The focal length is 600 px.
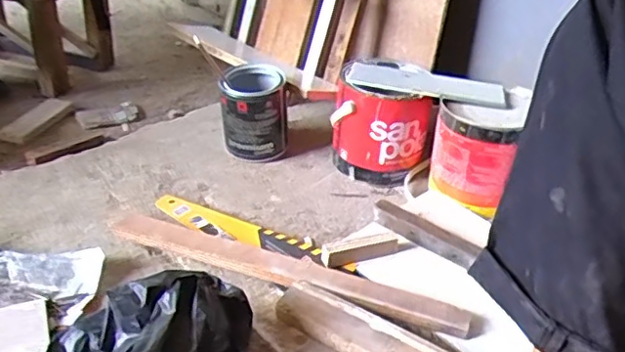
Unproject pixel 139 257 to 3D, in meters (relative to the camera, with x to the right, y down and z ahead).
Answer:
(-0.225, 0.106, 0.779)

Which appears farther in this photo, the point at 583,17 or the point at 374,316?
the point at 374,316

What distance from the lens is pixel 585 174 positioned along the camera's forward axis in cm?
47.1

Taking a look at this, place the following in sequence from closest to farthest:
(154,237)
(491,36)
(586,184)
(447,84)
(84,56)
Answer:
1. (586,184)
2. (154,237)
3. (447,84)
4. (491,36)
5. (84,56)

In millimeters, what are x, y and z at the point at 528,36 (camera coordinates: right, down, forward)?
(365, -235, 1014)

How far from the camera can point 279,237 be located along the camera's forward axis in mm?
820

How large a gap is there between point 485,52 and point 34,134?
0.805 m

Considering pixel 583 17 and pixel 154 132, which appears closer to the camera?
pixel 583 17

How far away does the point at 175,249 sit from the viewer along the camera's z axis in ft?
2.535

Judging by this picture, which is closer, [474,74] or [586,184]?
[586,184]

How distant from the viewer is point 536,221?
51.5 centimetres

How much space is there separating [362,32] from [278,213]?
42.4 centimetres

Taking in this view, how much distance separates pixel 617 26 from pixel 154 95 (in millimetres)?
959

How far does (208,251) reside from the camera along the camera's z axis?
76.6cm

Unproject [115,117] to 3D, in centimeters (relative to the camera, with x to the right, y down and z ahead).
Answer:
(-37.3, -11.0, 113.9)

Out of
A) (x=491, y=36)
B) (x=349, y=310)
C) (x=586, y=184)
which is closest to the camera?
(x=586, y=184)

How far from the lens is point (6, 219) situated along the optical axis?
2.656 ft

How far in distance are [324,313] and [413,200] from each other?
0.967 ft

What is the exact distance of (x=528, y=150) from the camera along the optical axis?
1.781 ft

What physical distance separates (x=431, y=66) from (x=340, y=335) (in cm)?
57.4

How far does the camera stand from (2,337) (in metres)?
0.636

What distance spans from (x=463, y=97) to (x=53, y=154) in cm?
65.8

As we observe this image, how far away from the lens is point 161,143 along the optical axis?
39.29 inches
